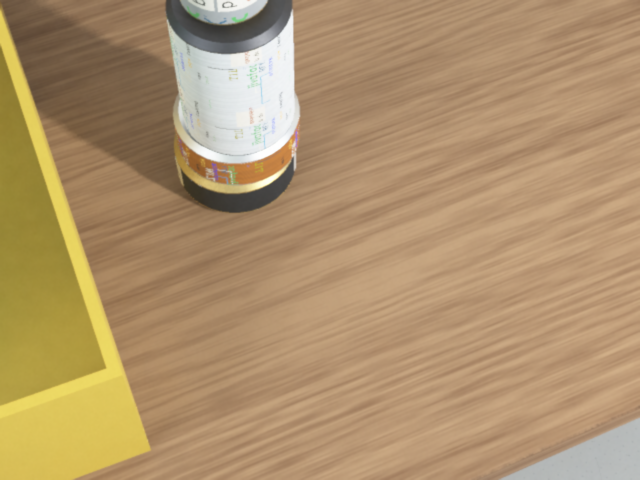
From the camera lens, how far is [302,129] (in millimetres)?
800

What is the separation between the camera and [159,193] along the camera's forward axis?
770 millimetres

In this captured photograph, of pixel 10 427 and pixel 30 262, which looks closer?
pixel 10 427

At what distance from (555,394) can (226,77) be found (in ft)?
0.957

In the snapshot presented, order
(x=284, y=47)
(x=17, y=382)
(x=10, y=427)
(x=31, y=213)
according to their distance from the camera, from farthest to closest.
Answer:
1. (x=31, y=213)
2. (x=17, y=382)
3. (x=284, y=47)
4. (x=10, y=427)

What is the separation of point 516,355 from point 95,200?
31.3 cm

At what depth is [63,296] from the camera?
0.725 m

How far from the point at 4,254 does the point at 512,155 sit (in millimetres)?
368

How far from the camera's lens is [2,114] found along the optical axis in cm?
80.0

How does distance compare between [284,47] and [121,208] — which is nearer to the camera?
[284,47]

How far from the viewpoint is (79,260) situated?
1.985 feet

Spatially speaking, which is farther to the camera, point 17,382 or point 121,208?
point 121,208

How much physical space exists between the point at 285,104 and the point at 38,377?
0.237m

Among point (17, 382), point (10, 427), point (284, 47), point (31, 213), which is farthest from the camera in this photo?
point (31, 213)

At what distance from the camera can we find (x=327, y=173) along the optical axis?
0.780 meters

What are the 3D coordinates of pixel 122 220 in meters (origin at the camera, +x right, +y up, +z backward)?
(-0.139, 0.014, -0.759)

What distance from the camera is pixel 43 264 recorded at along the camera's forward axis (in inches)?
29.00

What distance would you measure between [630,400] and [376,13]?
36.2 centimetres

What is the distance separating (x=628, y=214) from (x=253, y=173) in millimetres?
269

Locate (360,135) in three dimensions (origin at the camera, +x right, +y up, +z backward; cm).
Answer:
(3.0, 7.7, -79.7)

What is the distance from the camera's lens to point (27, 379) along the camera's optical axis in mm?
694

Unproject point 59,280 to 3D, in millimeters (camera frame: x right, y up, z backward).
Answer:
(-177, -27, -731)

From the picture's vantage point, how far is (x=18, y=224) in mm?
752
